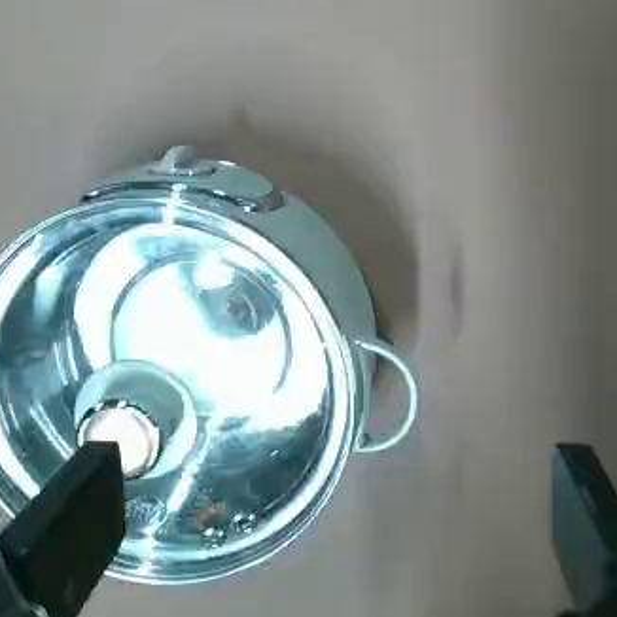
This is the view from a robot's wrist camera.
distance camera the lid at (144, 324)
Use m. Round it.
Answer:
0.54
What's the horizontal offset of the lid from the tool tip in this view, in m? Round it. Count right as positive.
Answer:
-0.17
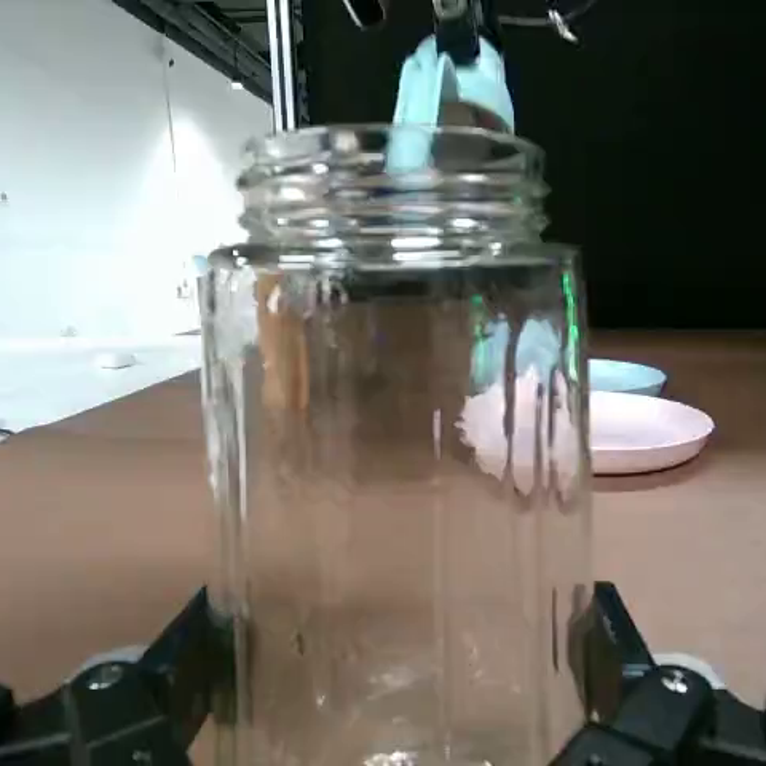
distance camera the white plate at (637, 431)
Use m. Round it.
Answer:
0.50
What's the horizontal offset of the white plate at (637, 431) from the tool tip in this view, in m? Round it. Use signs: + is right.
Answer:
0.16
